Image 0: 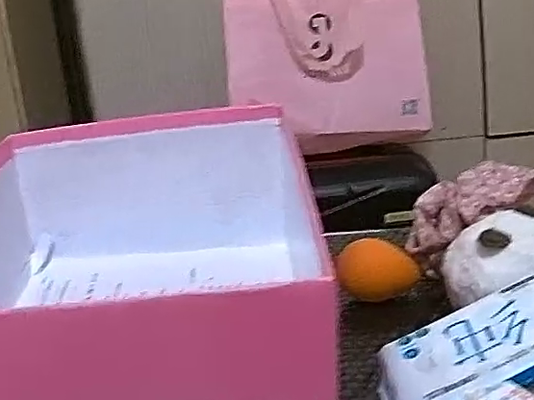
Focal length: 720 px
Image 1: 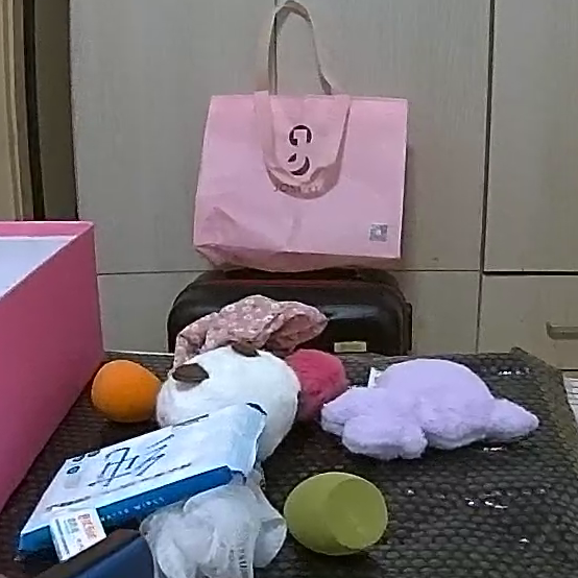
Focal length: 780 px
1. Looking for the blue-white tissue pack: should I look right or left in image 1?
left
